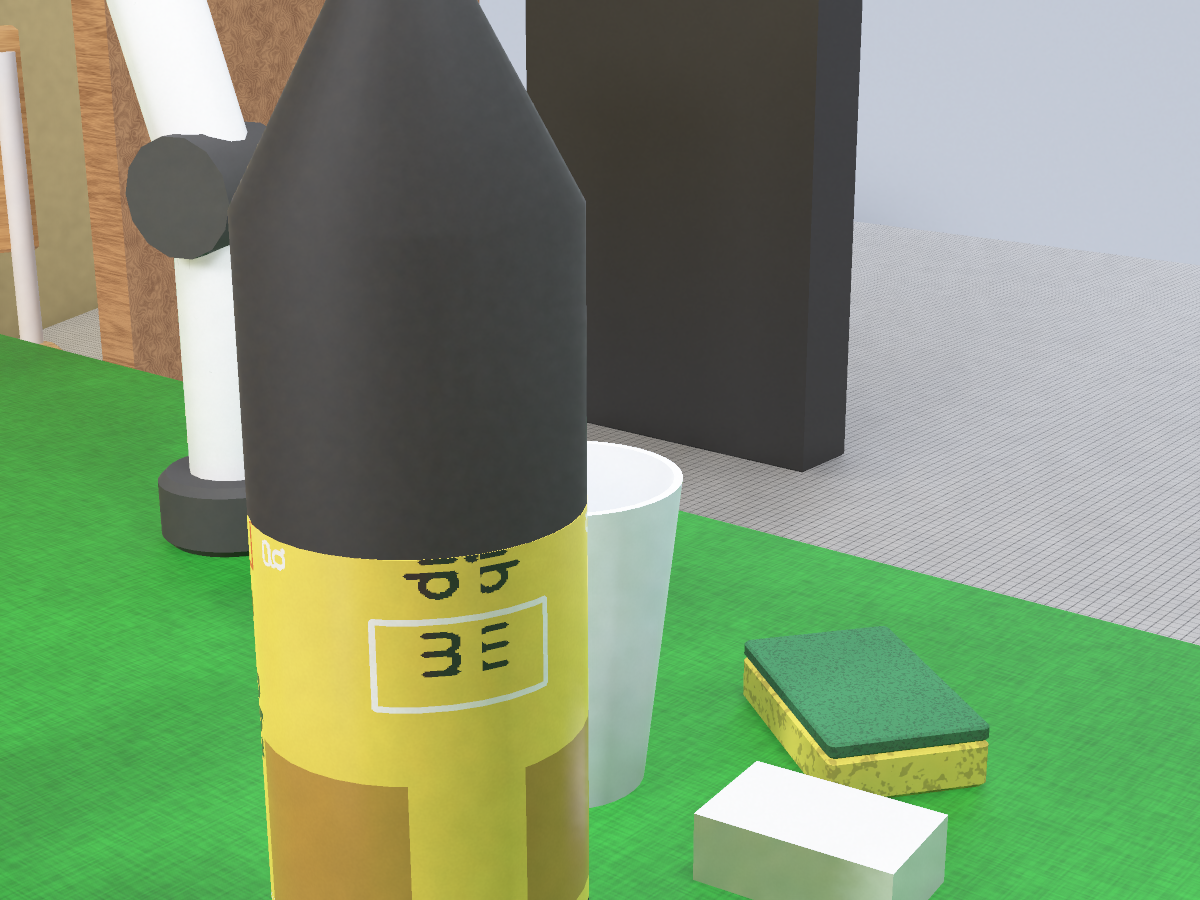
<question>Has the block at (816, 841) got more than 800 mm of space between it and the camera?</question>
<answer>no</answer>
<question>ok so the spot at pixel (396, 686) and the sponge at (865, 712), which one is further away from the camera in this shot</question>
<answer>the sponge at (865, 712)</answer>
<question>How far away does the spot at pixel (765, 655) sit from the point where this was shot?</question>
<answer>approx. 686 mm</answer>
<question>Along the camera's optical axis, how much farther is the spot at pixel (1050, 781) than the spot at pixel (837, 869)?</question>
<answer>approx. 96 mm</answer>
